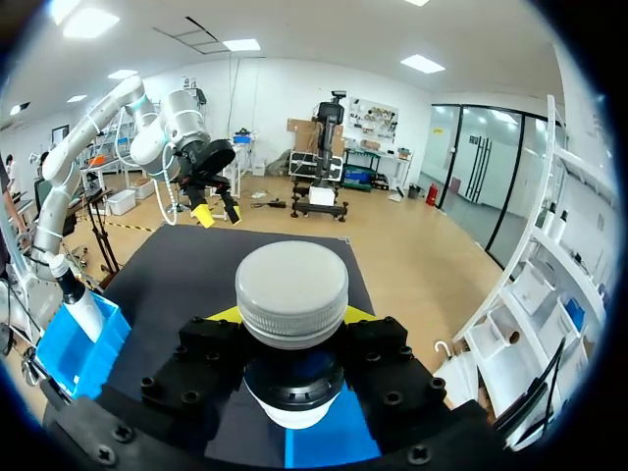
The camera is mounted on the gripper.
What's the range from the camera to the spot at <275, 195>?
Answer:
around 303.3 centimeters
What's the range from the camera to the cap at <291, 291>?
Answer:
around 7.0 centimeters
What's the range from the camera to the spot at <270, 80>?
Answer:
around 328.1 centimeters
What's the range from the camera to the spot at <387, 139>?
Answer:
around 396.3 centimeters
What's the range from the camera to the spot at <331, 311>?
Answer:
around 7.1 centimeters
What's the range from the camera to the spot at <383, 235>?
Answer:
around 237.9 centimeters
